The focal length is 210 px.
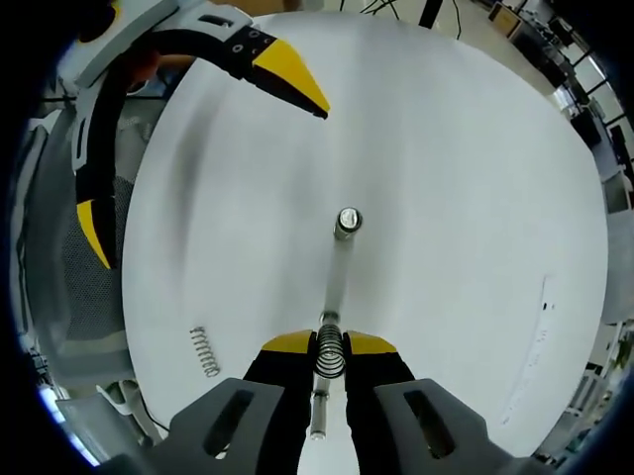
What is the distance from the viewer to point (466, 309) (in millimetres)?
165

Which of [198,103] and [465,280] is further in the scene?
[198,103]

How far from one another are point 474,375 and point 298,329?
211 millimetres

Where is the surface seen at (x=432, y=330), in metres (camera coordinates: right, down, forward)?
(0.099, 0.083, 0.165)

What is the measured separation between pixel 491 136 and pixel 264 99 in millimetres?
281

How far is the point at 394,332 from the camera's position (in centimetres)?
16.5

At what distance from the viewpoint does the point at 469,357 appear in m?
0.16

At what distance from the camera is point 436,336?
0.16 m

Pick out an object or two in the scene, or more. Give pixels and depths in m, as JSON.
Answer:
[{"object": "loose spring", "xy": [202, 352], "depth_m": 0.160}, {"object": "desk", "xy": [445, 247], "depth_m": 0.170}]

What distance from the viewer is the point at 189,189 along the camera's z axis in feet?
0.58

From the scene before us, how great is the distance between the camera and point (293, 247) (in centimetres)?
17.2

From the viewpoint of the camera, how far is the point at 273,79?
79mm

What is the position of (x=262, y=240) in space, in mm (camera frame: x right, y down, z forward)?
(-54, 0, 173)

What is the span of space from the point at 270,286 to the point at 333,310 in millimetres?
56

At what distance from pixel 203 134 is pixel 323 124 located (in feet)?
0.44

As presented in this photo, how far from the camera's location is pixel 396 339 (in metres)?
0.16
